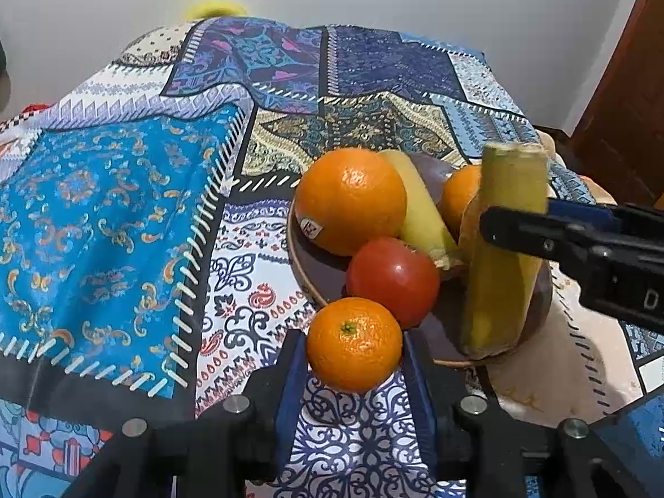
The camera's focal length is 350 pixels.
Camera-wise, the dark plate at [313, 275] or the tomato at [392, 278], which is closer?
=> That would be the tomato.
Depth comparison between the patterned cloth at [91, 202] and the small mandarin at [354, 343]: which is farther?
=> Probably the patterned cloth.
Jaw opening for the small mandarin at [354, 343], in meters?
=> That'd be about 0.033 m.
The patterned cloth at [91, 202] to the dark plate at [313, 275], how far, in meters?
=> I get 0.162 m.
